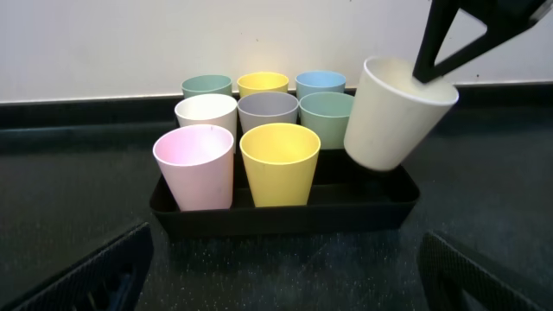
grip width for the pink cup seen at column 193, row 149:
6.5 cm
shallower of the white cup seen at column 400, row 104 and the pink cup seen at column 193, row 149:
The white cup
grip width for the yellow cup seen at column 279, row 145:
6.4 cm
